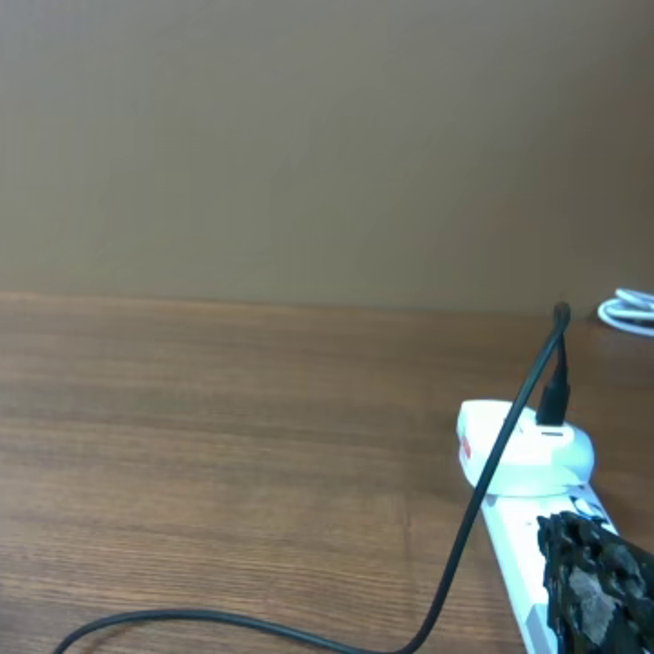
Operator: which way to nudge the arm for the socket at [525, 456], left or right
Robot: Right.
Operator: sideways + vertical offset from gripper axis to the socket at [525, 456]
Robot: 14.7 cm right, 13.4 cm down.
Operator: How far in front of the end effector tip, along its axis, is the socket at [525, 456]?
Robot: 20.1 cm.
